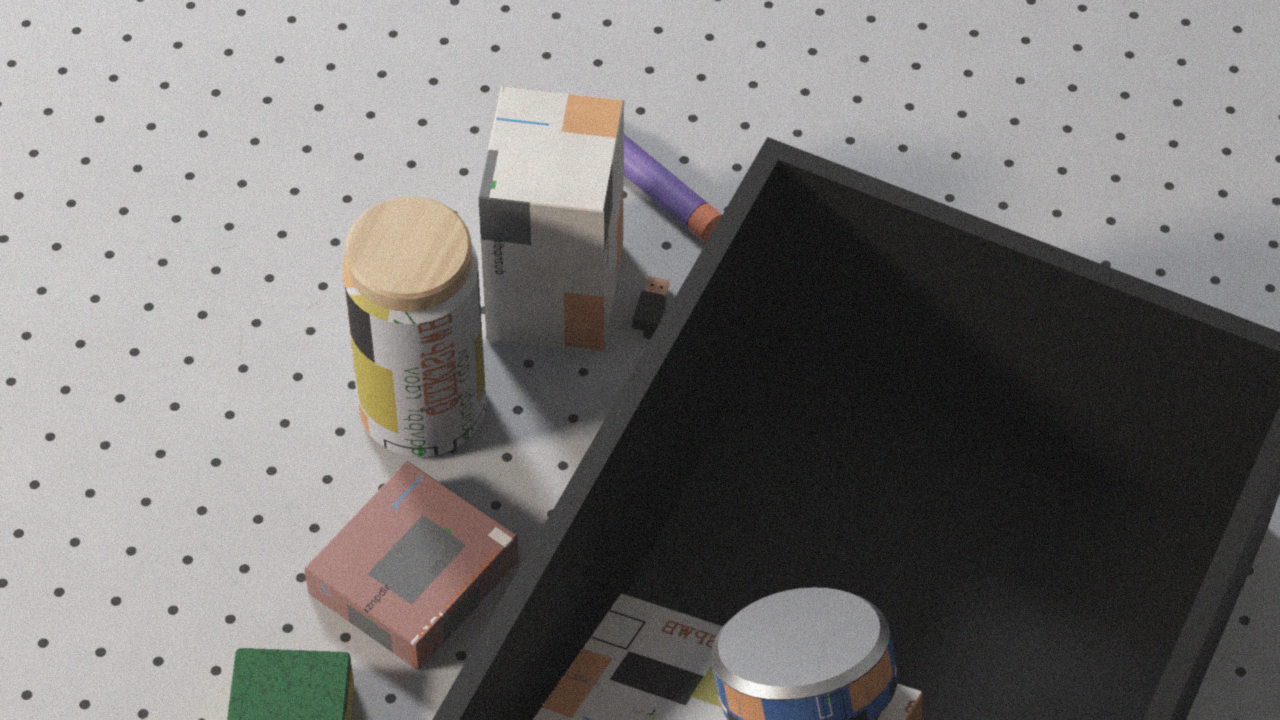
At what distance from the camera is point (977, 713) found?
5.319 feet

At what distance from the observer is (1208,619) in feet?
4.797

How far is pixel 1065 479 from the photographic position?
1699 millimetres

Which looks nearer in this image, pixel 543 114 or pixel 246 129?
pixel 543 114

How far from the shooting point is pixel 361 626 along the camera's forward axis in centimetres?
164.2

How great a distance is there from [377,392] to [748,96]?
32.2 centimetres

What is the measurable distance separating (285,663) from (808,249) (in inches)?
13.57

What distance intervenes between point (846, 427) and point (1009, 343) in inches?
4.64

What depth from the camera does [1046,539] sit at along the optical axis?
167.8 cm

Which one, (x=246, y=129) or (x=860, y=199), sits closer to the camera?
(x=860, y=199)

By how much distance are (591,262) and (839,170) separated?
151 millimetres

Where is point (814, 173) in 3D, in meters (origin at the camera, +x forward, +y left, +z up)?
(1.602, -0.088, 0.094)

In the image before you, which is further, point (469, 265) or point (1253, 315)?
point (1253, 315)

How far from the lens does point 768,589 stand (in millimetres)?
1660

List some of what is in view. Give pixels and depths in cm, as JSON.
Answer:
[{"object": "box", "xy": [412, 565], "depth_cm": 163.8}, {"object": "USB stick", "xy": [651, 305], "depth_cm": 175.0}]

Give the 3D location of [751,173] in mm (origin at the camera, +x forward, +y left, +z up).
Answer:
(1602, -56, 94)

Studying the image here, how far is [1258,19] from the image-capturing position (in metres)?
1.880

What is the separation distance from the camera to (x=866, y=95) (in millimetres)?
1846
